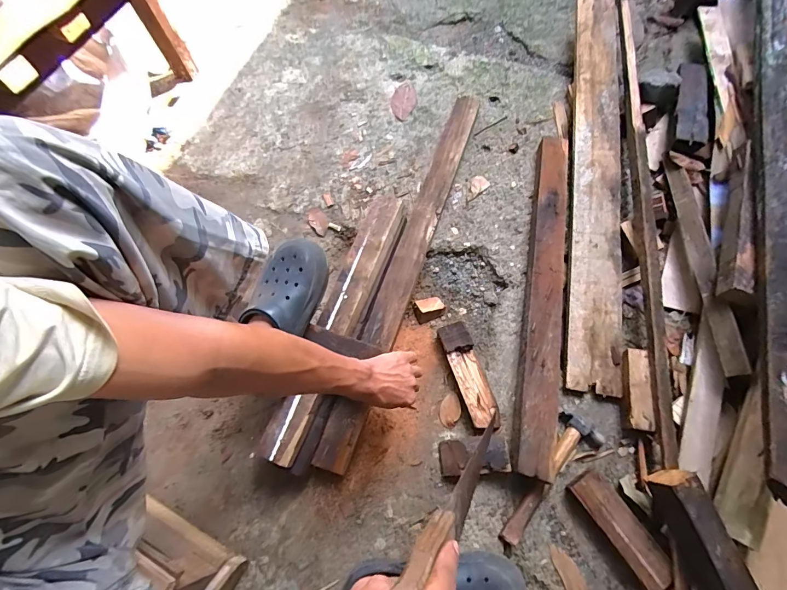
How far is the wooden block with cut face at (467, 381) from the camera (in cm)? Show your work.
Opposite edges: (448, 324), (488, 423)
Actual size: about 20.4 cm
Size in the image = sqrt((488 - 448)^2 + (423 - 324)^2) = 107 px
Focal length: about 390 px
Distance = focal length * actual size / size in the image = 390 * 20.4 / 107 = 74.4 cm
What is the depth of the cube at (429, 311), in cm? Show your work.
Opposite edges: (414, 313), (445, 306)
Actual size: about 6.6 cm
Size in the image = sqrt((445 - 414)^2 + (313 - 306)^2) = 32 px
Distance = focal length * actual size / size in the image = 390 * 6.6 / 32 = 80.4 cm
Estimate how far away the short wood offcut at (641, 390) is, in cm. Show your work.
Opposite edges: (633, 348), (642, 431)
Actual size: about 14.9 cm
Size in the image = sqrt((642 - 633)^2 + (431 - 348)^2) = 83 px
Distance = focal length * actual size / size in the image = 390 * 14.9 / 83 = 70.0 cm
